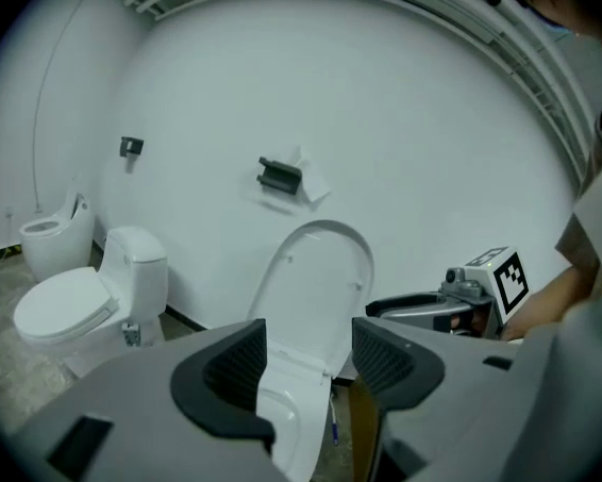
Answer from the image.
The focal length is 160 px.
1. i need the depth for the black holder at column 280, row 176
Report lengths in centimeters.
Roughly 64.4 cm from the viewpoint.
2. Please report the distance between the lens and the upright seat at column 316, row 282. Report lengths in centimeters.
Maybe 55.1 cm.
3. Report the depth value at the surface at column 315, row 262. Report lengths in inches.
Looks like 21.7 in.
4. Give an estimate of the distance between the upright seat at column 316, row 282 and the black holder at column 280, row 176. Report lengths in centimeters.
Best guess: 45.1 cm.
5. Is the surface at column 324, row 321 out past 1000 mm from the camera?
nope
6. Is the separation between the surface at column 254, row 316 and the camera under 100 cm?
yep
